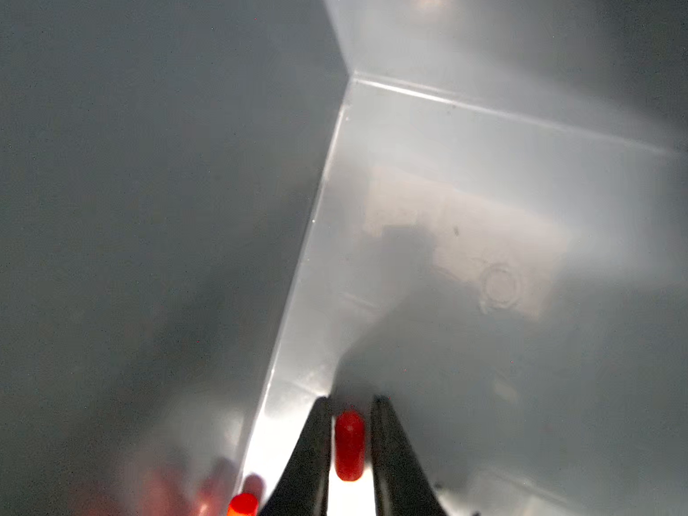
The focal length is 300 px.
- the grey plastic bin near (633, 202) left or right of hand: right
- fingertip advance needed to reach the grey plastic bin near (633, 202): 1.9 centimetres
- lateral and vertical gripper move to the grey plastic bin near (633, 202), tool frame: 7.8 centimetres right / 6.0 centimetres up
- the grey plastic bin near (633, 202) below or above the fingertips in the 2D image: above
